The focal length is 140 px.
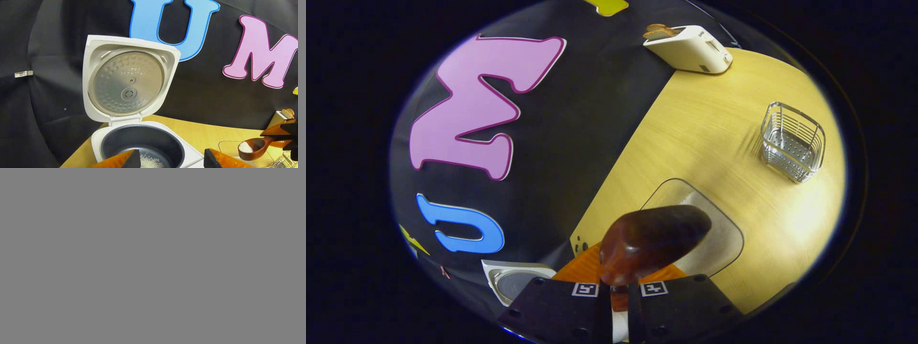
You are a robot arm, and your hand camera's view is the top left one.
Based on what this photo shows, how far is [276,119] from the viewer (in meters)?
0.516

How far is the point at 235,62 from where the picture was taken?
462 mm

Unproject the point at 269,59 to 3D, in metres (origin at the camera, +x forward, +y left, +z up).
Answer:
(0.407, -0.489, 0.129)

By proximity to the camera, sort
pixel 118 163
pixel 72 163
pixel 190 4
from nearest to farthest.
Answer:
pixel 118 163 → pixel 72 163 → pixel 190 4

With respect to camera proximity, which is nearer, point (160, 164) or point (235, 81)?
point (160, 164)

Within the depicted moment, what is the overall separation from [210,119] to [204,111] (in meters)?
0.075

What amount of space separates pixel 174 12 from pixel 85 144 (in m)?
0.614

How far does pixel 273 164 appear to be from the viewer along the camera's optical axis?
0.290 metres

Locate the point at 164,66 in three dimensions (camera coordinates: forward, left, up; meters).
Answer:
(0.361, -0.041, 0.053)

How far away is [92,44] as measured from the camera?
0.772 feet

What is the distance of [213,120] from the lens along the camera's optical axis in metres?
0.630

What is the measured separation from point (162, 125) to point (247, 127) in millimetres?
565

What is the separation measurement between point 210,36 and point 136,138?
46.6cm

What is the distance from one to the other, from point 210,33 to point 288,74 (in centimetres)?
44.9

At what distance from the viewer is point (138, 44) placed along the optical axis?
0.281m

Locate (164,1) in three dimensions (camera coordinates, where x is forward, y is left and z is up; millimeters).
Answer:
(419, -41, 336)

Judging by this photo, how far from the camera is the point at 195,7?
1.330 feet

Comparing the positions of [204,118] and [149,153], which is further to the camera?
[204,118]

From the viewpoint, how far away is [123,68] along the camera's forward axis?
306 mm

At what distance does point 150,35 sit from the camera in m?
0.490

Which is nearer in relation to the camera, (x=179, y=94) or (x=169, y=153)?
(x=169, y=153)

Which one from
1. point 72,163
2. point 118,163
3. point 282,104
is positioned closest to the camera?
point 118,163

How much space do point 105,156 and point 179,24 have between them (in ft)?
1.639
